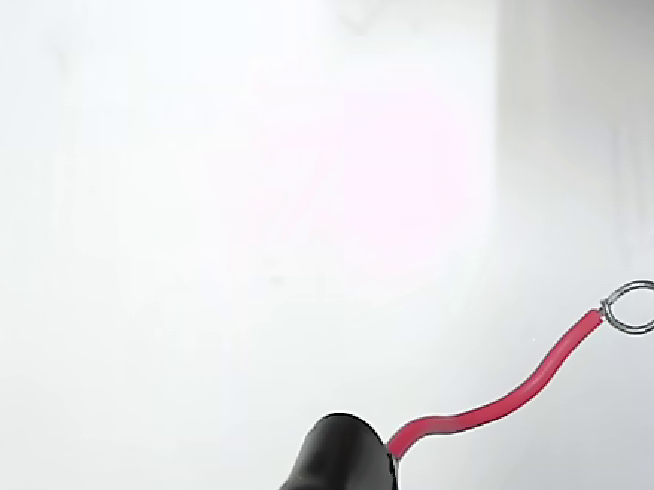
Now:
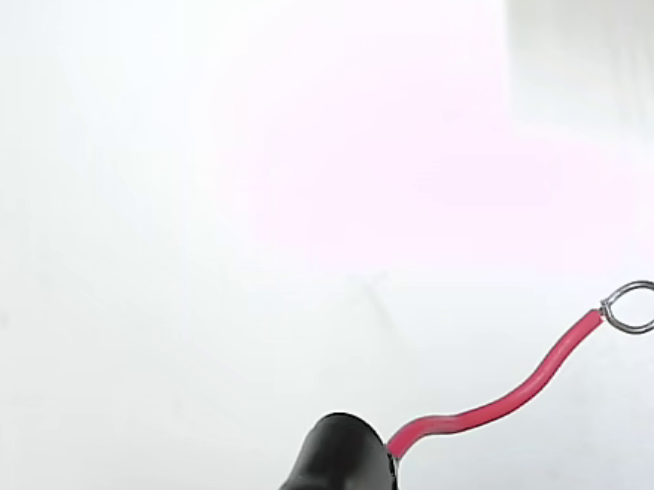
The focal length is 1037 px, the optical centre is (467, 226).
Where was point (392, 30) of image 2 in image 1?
[371, 127]
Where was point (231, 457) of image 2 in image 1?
out of view
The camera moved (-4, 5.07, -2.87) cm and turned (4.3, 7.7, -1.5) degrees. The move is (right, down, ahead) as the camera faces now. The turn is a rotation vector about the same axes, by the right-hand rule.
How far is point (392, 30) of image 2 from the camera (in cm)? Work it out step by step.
Match in image 1: (371, 127)
Lens distortion: small
Corrected for the turn = (371, 127) rotated by (-4.3, -7.7, 1.5) degrees = (230, 200)
Shift in y = 200 - 30 = 170 px
Pixels from centre = 200 - 226 = -26 px
Depth = (focal length · move down - pixels from centre · move ahead) / shift = (1037 · 5.07 - (-26) · (-2.87)) / 170 = (5257.59 - 74.62) / 170 = 5182.97 / 170 = 30.5 cm
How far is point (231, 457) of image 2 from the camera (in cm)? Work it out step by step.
Match in image 1: out of view, so can't triangulate
Depth ≈ 24.4 cm
